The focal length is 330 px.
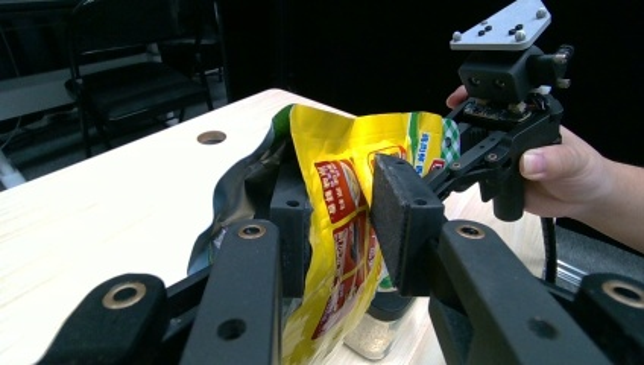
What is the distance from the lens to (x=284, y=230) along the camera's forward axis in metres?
0.08

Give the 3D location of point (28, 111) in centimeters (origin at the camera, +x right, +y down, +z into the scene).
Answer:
(-120.1, -29.0, 133.8)

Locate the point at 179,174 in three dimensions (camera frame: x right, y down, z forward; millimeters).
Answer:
(-206, -12, 478)

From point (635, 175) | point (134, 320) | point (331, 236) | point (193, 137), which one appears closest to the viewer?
point (134, 320)

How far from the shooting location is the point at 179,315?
0.07 m

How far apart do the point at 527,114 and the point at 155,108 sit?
1.18 meters

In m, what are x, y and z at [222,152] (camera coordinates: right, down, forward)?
(-0.160, -0.048, 0.529)

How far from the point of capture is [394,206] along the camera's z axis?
8.8 centimetres

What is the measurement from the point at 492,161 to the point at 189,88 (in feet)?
4.07

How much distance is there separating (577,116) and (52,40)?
80.22 inches

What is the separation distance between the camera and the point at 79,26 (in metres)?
0.92

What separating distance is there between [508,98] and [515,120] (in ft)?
0.06

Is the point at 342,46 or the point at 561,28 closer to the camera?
the point at 561,28

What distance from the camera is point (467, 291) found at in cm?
6.1

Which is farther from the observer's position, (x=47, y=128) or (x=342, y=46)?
(x=47, y=128)

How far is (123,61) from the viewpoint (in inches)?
58.42

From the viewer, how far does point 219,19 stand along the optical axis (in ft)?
5.04

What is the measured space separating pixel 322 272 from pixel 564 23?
1.03m

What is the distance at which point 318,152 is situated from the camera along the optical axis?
103 millimetres

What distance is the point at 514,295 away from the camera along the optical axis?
5.6 centimetres

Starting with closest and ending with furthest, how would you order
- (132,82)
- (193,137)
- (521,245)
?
(521,245), (193,137), (132,82)

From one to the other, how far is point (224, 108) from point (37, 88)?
1.17 meters

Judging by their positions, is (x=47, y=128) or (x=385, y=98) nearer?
(x=385, y=98)
